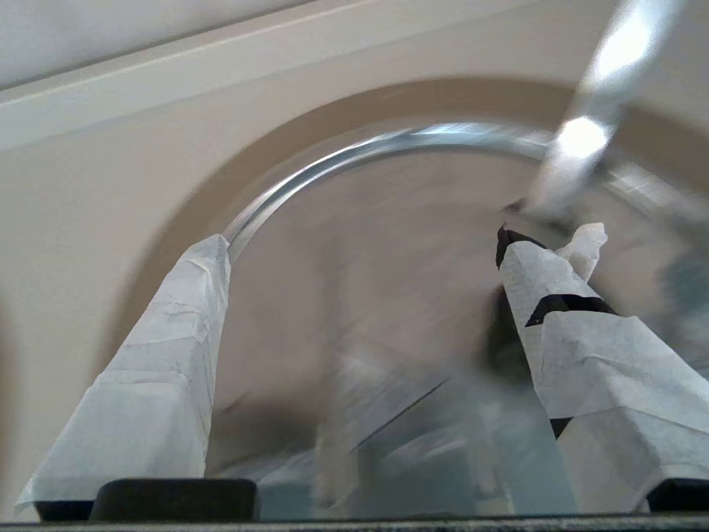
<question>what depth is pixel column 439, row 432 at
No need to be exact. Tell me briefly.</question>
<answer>Roughly 0.18 m from the viewpoint.</answer>
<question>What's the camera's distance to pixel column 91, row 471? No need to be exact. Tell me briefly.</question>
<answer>About 0.06 m.</answer>
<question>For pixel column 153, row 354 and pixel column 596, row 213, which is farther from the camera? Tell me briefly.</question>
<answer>Pixel column 596, row 213, by depth.</answer>
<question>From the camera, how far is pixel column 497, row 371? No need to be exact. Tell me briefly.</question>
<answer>Estimated at 0.19 m.</answer>
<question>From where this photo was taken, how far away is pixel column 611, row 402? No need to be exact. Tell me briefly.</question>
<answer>0.08 m from the camera.</answer>
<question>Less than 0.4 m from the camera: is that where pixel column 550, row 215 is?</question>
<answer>Yes.</answer>
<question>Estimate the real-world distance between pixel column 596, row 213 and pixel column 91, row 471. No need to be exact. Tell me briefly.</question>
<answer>roughly 0.23 m</answer>
